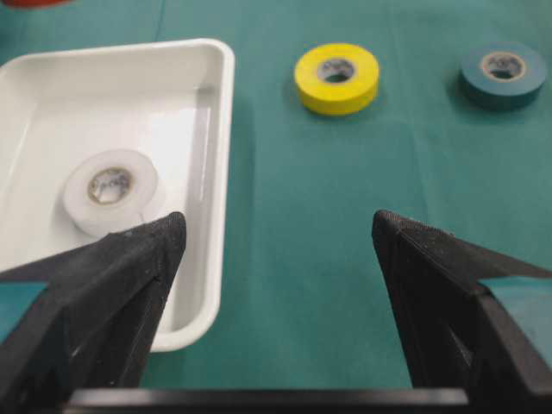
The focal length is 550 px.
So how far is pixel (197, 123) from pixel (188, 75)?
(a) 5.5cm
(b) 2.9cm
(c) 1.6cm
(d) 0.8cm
(a)
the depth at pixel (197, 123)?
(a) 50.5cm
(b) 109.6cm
(a)
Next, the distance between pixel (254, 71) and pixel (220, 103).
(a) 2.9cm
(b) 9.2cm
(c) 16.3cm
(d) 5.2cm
(b)
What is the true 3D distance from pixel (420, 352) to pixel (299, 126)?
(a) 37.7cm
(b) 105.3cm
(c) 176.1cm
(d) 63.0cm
(a)
